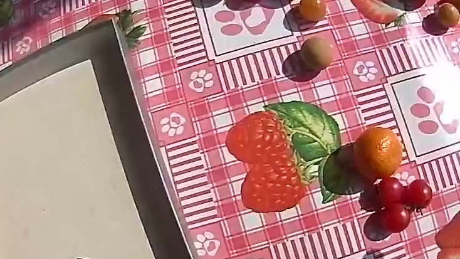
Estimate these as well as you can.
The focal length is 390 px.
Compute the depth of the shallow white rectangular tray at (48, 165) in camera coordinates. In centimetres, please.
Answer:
28.9 cm.
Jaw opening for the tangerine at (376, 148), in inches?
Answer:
1.5 in.
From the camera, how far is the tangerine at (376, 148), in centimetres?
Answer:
26.0 cm.
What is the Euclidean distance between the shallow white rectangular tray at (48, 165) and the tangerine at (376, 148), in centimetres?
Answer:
26.0 cm.
